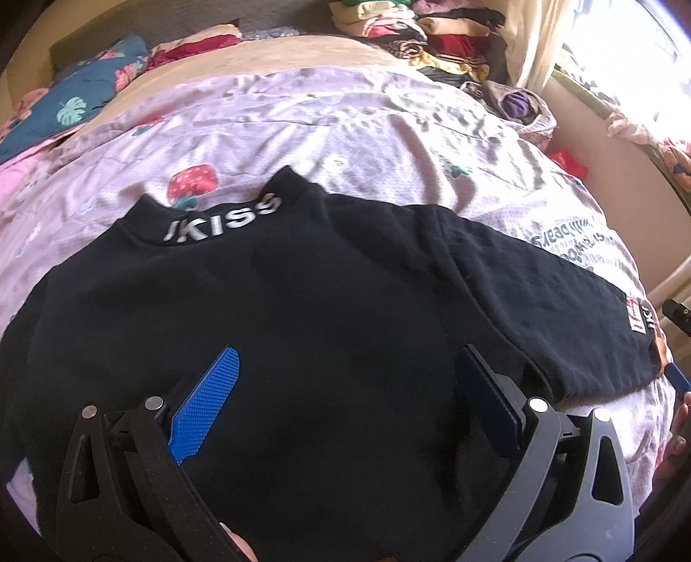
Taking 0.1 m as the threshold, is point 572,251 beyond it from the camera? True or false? true
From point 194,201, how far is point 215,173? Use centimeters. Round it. Straight line: 5 cm.
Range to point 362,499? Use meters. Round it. About 0.10 m.
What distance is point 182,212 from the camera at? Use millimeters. Point 182,212 sits about 179 mm away.
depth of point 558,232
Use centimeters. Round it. Somewhere near 23 cm.
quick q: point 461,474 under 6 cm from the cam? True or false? false
